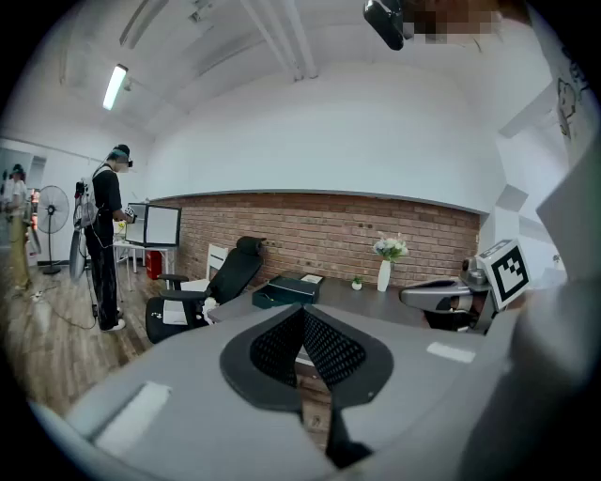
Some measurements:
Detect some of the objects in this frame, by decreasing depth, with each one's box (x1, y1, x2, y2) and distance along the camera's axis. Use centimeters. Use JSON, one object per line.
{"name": "black office chair", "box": [146, 237, 264, 344], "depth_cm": 105.3}
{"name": "small potted plant", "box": [351, 276, 362, 290], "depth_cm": 86.6}
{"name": "white flower vase", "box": [378, 260, 391, 292], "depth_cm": 85.2}

